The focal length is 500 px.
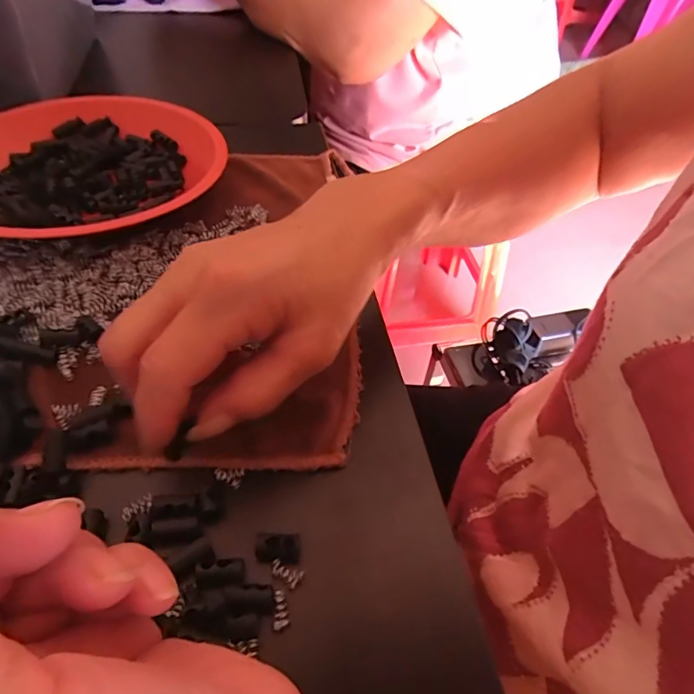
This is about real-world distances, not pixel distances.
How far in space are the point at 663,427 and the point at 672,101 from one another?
191mm

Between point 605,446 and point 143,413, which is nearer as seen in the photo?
point 143,413

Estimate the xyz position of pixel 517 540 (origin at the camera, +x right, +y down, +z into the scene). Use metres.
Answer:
(0.101, 0.115, 0.295)

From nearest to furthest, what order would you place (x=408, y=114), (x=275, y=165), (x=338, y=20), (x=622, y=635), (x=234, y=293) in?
1. (x=234, y=293)
2. (x=622, y=635)
3. (x=275, y=165)
4. (x=338, y=20)
5. (x=408, y=114)

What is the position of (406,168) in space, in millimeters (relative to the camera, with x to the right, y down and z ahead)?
(31, -94, 262)

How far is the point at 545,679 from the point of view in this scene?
253mm

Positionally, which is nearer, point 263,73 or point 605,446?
point 605,446

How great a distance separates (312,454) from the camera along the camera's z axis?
233 millimetres

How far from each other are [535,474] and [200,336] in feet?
0.708

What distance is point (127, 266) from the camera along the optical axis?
1.000ft

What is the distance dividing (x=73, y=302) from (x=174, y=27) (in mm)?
576

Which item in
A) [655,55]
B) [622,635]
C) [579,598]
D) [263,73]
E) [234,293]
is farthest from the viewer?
[263,73]

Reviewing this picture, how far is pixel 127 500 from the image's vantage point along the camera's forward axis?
22.9 cm

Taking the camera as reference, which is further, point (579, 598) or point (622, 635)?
point (579, 598)

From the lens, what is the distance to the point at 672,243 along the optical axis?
20.0cm

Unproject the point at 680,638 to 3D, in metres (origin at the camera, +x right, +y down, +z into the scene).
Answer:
(0.112, 0.098, 0.167)

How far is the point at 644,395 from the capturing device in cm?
19.5

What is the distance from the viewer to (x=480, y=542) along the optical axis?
0.317 metres

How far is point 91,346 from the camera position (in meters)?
0.266

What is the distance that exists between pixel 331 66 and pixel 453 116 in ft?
0.863

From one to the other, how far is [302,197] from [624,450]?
0.898 feet

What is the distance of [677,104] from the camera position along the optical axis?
266 mm

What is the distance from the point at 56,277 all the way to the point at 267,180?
16.2cm
